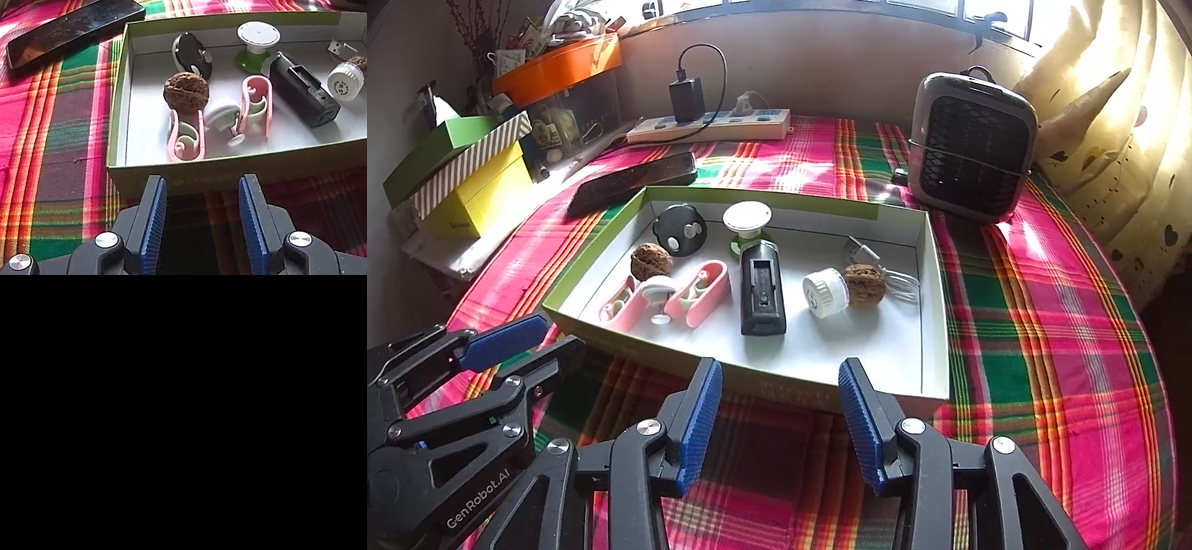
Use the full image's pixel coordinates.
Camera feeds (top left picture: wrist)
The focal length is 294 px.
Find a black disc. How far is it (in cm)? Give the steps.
Pixel: (192, 54)
Edge pixels: (171, 47), (212, 61)
Apparent size = sqrt((212 - 171)^2 + (61 - 47)^2) = 43 px
Physical size: about 3.4 cm
Distance from the camera = focal length * physical size / apparent size = 294 * 3.4 / 43 = 23.2 cm
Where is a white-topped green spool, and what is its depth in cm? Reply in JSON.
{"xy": [257, 45], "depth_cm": 21.8}
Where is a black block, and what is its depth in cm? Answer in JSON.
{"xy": [304, 90], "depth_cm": 20.0}
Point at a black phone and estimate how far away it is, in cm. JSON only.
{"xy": [75, 27], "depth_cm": 29.2}
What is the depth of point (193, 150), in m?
0.181
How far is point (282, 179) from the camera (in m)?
0.168
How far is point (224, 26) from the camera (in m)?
0.253
